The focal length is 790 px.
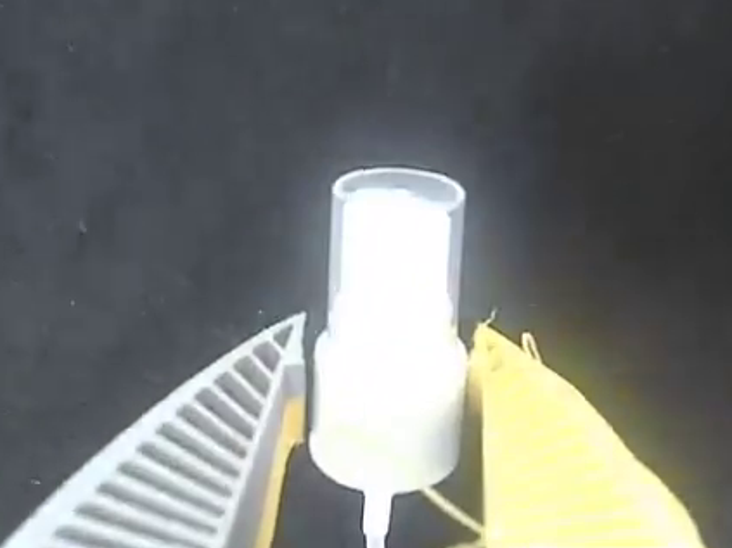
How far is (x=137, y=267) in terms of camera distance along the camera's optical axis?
0.627 feet

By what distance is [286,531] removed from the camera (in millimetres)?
216

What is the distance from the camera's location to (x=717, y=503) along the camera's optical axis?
0.207 m

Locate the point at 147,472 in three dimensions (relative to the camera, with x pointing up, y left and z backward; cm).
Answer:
(-2.4, 2.6, -9.7)

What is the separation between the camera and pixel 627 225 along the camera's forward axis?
0.592 ft

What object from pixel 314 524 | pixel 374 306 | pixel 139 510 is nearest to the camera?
pixel 139 510

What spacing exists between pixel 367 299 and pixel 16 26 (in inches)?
4.30

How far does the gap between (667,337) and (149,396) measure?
129 mm

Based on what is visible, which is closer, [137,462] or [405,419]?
[137,462]

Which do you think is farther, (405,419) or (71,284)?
(71,284)

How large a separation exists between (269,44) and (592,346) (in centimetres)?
10.5

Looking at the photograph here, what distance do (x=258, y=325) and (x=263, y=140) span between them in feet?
0.152

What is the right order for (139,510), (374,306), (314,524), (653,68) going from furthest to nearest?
(314,524), (653,68), (374,306), (139,510)

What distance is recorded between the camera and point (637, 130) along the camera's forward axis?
17.2 centimetres

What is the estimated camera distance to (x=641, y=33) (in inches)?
6.45

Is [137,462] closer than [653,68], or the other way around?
[137,462]

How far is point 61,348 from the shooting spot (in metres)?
0.200

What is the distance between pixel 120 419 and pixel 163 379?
1.7 centimetres

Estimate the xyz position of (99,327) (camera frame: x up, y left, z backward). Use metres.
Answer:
(-0.013, 0.065, -0.197)

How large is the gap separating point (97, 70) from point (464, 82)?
0.265 feet

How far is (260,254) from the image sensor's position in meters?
0.188

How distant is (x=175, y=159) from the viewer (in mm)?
180

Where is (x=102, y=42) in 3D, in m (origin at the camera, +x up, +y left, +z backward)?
(0.051, 0.057, -0.171)
